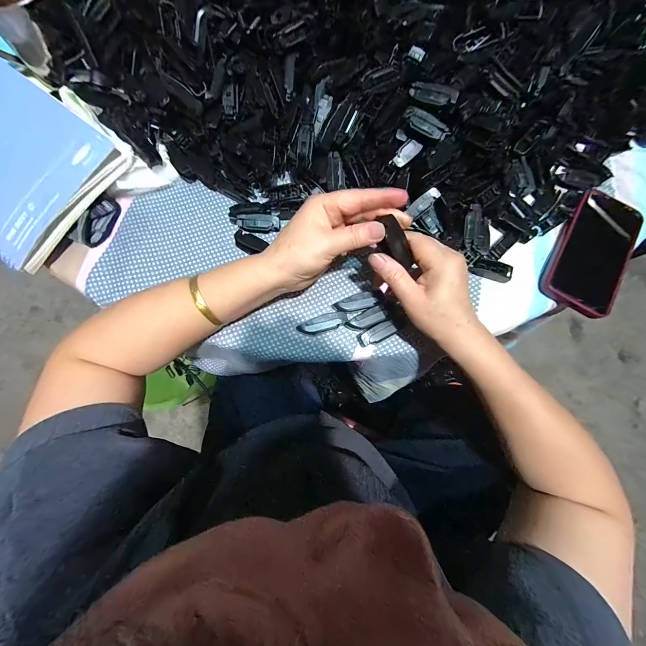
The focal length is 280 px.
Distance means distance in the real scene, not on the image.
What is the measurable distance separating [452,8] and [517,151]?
0.531ft

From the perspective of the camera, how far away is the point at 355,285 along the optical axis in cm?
32.1

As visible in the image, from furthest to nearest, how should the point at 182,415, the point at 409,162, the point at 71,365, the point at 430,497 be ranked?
the point at 182,415 → the point at 430,497 → the point at 409,162 → the point at 71,365

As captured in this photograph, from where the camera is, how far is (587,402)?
1.081 metres

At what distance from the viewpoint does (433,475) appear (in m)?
0.364

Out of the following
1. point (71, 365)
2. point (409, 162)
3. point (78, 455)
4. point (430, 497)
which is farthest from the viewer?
point (430, 497)

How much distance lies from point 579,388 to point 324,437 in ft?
4.029

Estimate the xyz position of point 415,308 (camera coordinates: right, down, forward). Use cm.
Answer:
(7.9, -1.3, 23.9)

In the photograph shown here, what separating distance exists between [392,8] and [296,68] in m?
0.110

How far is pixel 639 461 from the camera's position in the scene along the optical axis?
111.3 cm

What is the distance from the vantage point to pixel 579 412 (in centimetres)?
107.1

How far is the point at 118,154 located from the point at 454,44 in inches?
14.75

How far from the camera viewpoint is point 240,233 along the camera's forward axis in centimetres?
31.7

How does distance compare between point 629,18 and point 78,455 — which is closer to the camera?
point 78,455

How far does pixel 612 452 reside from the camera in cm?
110.5

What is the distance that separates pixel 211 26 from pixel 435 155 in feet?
0.891

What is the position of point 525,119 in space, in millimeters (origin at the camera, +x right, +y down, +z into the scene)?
(238, -239, 327)

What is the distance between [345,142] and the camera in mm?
303

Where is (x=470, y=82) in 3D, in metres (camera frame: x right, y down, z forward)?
(0.153, -0.250, 0.289)

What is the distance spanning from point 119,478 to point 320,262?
230 millimetres

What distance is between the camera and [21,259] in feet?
0.961

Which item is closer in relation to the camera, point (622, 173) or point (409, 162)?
point (409, 162)

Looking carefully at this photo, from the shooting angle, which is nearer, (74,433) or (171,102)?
(74,433)
